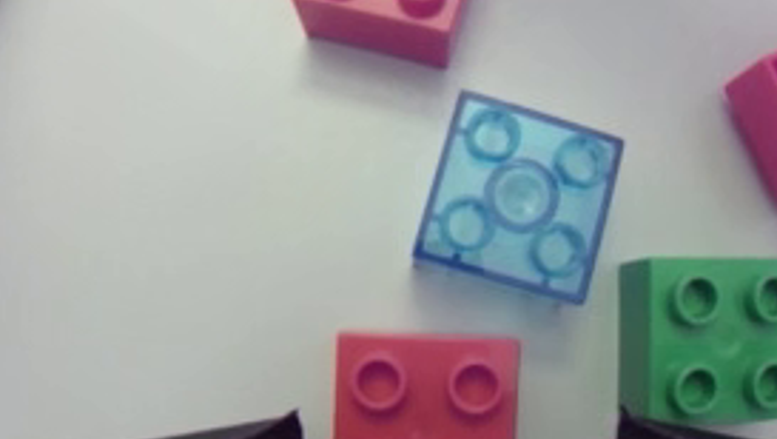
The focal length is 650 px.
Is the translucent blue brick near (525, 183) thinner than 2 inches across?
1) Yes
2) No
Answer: 1)
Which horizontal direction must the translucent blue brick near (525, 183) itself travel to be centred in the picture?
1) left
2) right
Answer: 1)
